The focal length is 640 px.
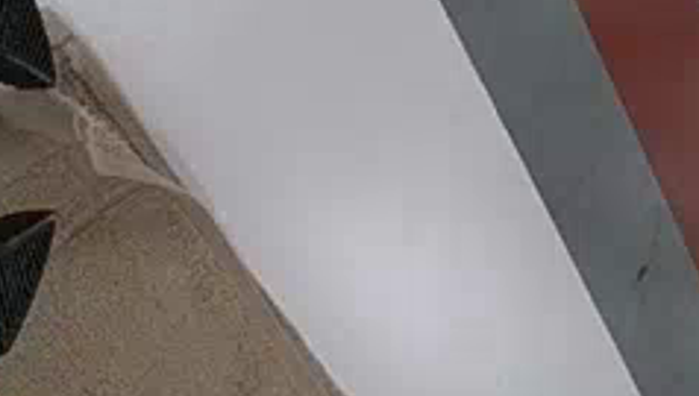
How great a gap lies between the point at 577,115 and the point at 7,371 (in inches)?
75.32

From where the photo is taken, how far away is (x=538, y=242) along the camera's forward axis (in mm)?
430

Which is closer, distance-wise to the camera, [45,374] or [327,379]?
[45,374]

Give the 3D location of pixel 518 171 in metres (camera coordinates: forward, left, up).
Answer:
(0.422, -0.106, 0.018)

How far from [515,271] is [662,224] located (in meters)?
2.016

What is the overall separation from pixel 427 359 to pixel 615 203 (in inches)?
72.47

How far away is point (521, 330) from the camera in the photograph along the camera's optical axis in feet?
1.358

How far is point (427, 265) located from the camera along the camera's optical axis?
1.195 ft

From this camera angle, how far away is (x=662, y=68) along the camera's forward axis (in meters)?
2.297

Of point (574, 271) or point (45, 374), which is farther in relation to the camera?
point (574, 271)

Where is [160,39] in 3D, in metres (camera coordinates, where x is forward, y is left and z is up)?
(0.267, 0.083, 0.070)

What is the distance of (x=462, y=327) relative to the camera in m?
0.380

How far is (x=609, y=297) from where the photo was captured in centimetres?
197.6

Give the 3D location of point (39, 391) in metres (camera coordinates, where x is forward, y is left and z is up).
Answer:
(0.230, 0.116, -0.073)

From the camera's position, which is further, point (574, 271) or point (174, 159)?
point (574, 271)

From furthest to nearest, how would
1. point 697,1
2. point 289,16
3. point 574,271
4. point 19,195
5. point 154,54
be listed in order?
point 697,1 → point 574,271 → point 289,16 → point 154,54 → point 19,195

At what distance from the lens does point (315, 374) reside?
0.311m

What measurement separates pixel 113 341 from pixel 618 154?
6.720ft

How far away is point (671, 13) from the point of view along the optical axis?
7.814 ft

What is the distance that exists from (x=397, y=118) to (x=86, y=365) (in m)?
0.204

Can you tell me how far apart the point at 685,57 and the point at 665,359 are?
3.530 feet

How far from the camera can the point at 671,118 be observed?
7.581 ft

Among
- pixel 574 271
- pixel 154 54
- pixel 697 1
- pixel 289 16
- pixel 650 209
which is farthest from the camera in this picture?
pixel 697 1
